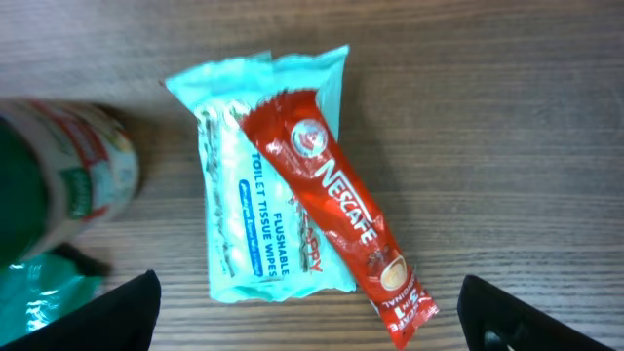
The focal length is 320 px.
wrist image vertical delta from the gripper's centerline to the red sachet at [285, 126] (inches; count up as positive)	1.4
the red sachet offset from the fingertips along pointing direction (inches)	2.0
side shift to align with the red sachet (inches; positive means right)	-0.4
